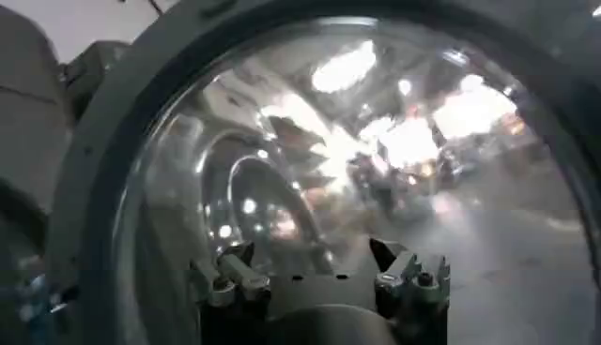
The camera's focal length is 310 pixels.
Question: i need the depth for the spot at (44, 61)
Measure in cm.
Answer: 43.0 centimeters

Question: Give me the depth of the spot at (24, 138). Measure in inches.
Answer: 14.3 inches

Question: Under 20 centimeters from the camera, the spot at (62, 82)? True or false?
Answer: false

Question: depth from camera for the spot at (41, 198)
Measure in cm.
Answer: 32.8 centimeters

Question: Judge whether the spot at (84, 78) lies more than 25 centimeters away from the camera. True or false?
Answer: true

